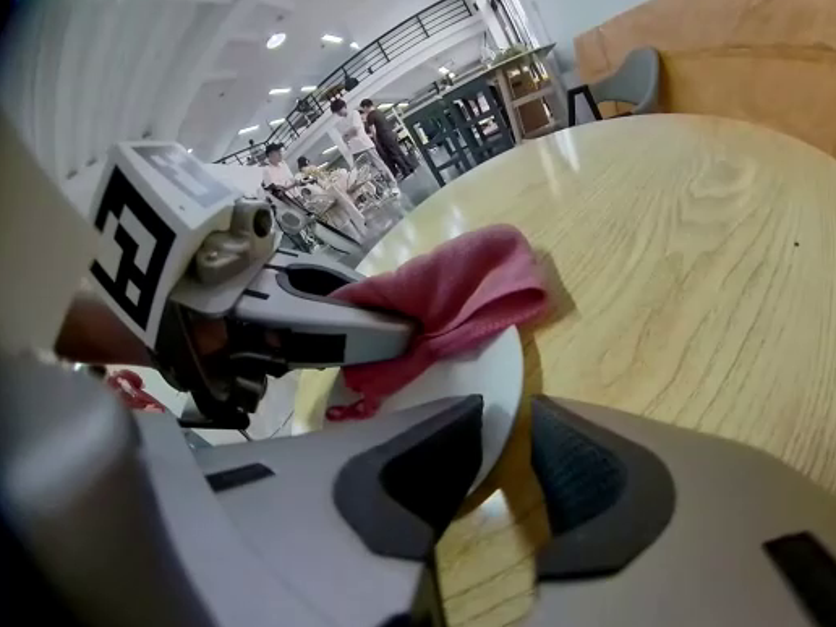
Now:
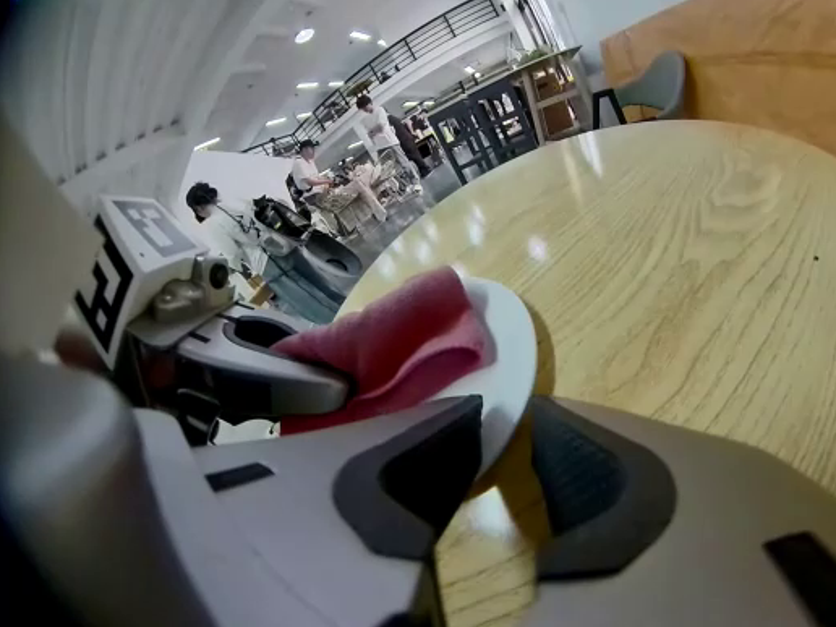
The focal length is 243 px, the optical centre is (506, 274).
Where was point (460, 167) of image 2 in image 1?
[438, 169]
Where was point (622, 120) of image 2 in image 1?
[598, 116]
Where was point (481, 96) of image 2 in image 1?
[456, 96]
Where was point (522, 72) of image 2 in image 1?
[497, 71]
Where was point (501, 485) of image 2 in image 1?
[503, 485]
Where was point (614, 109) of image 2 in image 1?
[590, 105]
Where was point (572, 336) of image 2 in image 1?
[563, 333]
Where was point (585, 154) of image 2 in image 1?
[562, 151]
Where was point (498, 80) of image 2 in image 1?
[472, 79]
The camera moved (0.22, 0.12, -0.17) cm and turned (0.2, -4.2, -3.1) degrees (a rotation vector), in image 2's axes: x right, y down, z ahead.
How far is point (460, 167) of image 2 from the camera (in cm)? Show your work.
In image 1: (438, 169)
Lens distortion: small
Corrected for the turn = (438, 169) rotated by (-0.2, 4.2, 3.1) degrees = (463, 169)
Parallax in x = 463 - 460 = 3 px, too small to triangulate
Depth ~ 239.4 cm
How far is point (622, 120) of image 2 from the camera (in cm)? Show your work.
In image 1: (598, 116)
Lens distortion: too large to triangulate
Depth ~ 115.2 cm
